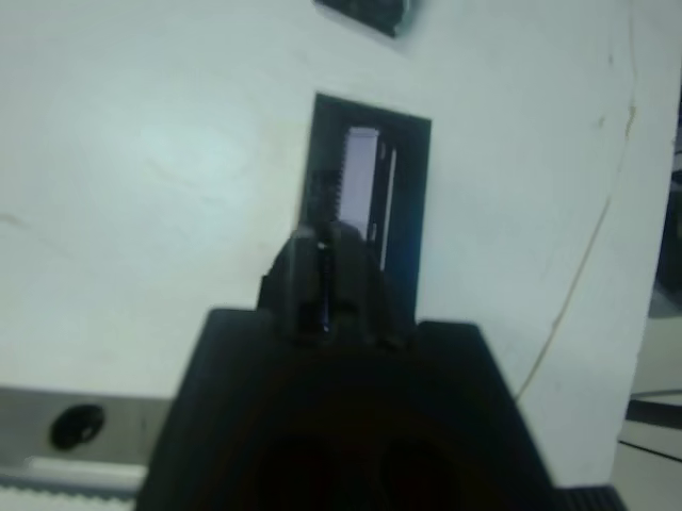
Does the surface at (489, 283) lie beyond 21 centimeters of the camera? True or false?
False.
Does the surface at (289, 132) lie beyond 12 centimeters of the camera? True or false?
True.
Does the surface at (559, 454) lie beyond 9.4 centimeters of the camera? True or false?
True.
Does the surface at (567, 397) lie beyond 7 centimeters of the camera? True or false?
True.
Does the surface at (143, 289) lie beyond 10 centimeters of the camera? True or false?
True.
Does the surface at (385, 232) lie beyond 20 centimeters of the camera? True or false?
False.
